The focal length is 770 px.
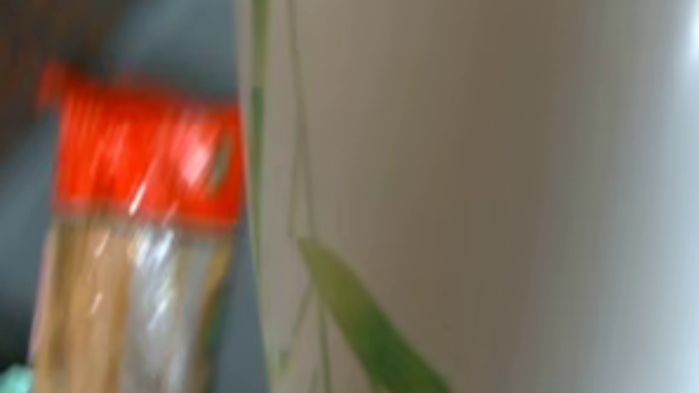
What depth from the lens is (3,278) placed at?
366mm

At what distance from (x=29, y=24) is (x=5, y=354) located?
0.488 feet

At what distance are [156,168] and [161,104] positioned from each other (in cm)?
2.9

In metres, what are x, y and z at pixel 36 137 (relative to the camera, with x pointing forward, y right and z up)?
(0.362, -0.138, 0.027)

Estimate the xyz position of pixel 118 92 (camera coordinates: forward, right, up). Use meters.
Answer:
(0.341, -0.097, 0.045)

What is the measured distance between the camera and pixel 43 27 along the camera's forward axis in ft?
1.048

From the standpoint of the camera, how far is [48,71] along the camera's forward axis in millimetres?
344

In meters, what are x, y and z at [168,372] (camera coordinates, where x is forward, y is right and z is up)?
(0.327, -0.073, -0.072)

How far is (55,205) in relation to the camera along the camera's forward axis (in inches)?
13.09

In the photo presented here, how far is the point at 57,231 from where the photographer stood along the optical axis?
0.328 m

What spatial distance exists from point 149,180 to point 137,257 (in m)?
0.032

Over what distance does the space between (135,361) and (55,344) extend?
33 mm

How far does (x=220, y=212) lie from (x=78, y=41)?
97 millimetres

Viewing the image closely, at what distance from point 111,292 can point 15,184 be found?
0.275ft

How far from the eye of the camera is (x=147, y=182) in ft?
1.073

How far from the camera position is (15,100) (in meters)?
0.337

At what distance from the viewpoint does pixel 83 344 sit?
31.6cm

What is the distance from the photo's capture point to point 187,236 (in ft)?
1.091
